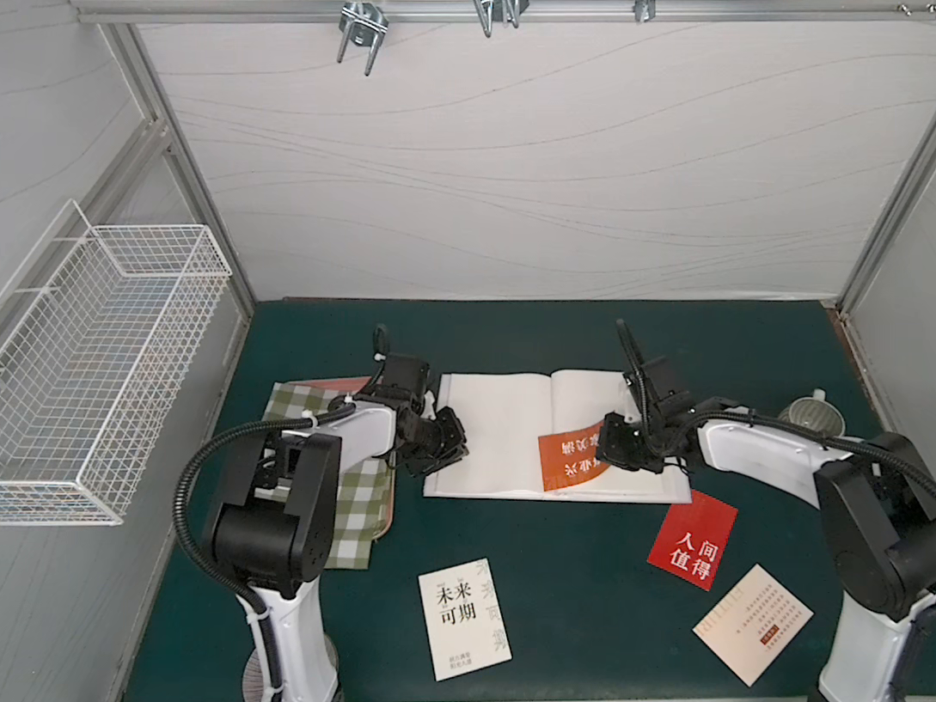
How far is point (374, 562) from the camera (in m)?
0.909
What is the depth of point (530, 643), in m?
0.837
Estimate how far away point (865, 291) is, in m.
1.211
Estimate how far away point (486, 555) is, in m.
0.916
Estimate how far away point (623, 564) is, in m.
0.912
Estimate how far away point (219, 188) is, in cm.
105.6
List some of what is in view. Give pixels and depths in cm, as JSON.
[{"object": "white photo card black text", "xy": [467, 633], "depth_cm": 84.4}]
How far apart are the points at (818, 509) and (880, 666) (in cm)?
18.2
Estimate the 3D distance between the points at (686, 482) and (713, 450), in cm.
31.2
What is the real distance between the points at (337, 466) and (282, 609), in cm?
13.4
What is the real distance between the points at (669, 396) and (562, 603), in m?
0.329
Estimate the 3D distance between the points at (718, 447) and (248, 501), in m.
0.463
